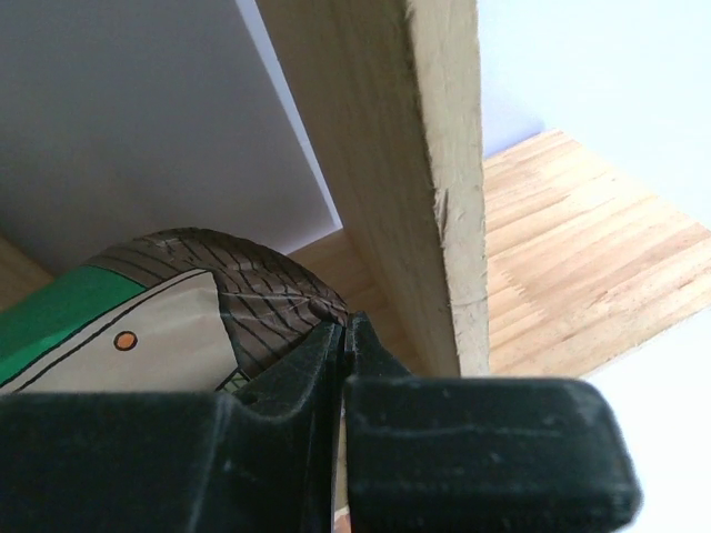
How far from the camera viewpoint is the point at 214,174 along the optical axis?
0.31 m

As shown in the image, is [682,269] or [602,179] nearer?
[682,269]

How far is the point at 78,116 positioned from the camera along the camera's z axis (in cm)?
25.6

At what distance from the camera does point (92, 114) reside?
0.26m

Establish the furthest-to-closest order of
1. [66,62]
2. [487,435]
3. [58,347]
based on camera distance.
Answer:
[66,62]
[58,347]
[487,435]

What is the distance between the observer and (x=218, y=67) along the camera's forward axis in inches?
10.72

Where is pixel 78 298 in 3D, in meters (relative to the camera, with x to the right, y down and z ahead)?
(-0.078, 0.010, 0.118)

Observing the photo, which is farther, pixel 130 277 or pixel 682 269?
pixel 682 269

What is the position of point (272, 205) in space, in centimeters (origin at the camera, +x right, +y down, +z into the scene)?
(-7.2, -4.6, 34.6)

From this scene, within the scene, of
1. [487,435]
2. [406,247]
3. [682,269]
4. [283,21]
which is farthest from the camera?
[682,269]

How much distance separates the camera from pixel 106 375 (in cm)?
10.9

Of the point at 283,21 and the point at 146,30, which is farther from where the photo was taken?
the point at 146,30

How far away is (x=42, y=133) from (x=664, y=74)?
50.4 cm

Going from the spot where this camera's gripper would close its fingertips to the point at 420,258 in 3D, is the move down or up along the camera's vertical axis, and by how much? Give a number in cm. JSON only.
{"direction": "up", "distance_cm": 1.9}

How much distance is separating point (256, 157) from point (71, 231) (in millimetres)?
134

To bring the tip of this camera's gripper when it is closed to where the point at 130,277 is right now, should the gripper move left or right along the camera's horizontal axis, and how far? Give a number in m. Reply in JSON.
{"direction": "left", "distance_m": 0.063}

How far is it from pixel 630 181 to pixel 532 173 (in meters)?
0.07

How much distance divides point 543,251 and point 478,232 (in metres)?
0.22

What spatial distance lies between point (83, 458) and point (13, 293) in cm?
29.0

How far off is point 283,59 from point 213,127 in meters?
0.08

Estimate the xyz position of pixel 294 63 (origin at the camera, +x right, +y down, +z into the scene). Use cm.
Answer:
(-3.4, -9.9, 21.6)

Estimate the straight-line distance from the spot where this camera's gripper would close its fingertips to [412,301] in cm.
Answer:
6.2

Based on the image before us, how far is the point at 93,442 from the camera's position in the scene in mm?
31

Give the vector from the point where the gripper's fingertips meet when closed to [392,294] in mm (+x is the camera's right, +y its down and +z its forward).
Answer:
(21, 3, 122)

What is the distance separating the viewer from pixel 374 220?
0.20 meters

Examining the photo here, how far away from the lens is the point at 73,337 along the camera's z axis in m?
0.11

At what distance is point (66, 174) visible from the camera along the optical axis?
0.27 metres
